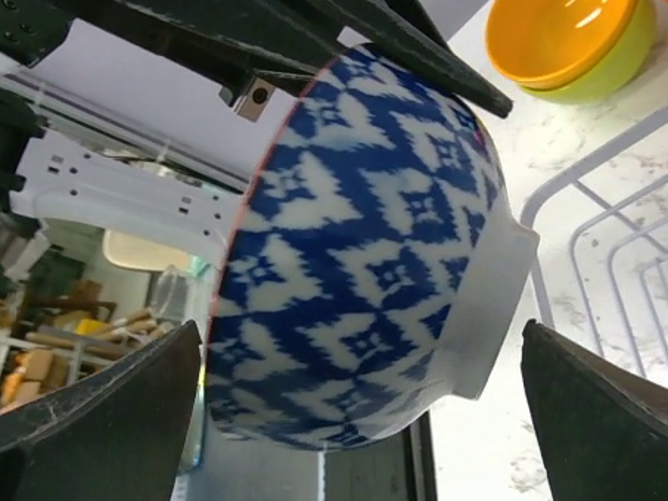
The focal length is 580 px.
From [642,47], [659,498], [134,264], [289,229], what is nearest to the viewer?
[659,498]

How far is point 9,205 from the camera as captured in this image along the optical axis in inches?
18.26

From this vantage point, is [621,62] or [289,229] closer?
[289,229]

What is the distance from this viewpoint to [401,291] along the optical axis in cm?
11.6

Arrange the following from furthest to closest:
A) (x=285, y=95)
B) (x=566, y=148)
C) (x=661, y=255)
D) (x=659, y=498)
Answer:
(x=285, y=95)
(x=566, y=148)
(x=661, y=255)
(x=659, y=498)

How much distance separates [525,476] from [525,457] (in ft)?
0.041

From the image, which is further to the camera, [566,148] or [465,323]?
[566,148]

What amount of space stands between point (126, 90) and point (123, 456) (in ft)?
2.504

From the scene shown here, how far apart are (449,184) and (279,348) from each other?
4.9 centimetres

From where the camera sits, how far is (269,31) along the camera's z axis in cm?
14.4

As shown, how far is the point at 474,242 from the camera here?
12.4 centimetres

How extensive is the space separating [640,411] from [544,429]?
0.153ft

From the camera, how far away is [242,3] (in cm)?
14.3

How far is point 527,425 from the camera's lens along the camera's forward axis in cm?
39.7

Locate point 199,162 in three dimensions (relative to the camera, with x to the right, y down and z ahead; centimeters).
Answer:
(-19.7, -12.9, 86.6)

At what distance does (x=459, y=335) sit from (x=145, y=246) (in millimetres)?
2062

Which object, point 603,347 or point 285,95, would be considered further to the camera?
point 285,95

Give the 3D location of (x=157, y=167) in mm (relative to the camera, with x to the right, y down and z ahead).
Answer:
(-251, -119, 839)

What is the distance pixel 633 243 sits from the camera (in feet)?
1.232

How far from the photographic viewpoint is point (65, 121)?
77.5 cm

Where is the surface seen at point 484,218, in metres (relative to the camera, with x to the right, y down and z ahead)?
(0.034, -0.007, 0.128)

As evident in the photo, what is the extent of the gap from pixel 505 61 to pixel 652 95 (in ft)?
0.356

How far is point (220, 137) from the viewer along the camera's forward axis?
0.870 metres
